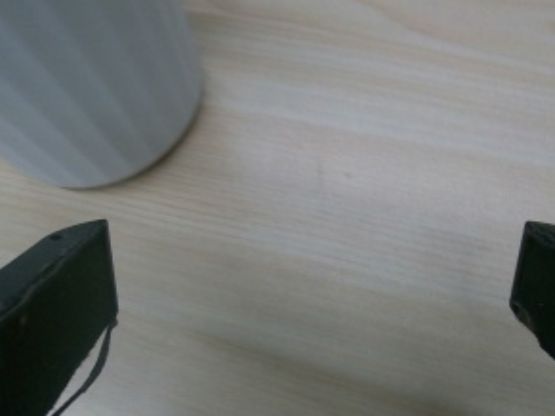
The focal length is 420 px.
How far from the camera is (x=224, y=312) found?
0.130m

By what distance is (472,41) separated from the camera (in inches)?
6.41

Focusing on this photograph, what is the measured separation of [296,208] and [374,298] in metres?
0.039

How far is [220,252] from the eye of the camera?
0.138 m

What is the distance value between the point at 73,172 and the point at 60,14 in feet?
0.189

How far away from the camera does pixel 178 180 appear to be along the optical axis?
5.91 inches

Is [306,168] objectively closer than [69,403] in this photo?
No

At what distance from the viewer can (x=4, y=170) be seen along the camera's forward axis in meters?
0.159

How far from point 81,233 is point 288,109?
10.0 cm

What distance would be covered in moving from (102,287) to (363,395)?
0.260 feet

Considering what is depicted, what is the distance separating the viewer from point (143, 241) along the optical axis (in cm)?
14.2

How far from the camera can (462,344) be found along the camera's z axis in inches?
4.74

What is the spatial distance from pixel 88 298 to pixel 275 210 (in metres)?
0.076

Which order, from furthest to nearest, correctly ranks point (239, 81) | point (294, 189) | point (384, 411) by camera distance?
point (239, 81), point (294, 189), point (384, 411)

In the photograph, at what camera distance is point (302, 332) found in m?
0.126

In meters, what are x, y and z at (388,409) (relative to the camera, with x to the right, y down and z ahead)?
(0.031, 0.056, 0.116)

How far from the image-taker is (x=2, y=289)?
0.200 ft

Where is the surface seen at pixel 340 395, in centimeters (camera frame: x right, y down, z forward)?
(1.8, 5.4, 11.8)

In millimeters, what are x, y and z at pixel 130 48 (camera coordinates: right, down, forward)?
(-40, -43, 111)

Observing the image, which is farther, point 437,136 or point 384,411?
point 437,136

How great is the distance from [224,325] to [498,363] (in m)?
0.081

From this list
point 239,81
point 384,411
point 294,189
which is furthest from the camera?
point 239,81

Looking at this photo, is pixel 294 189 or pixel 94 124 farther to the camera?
pixel 294 189
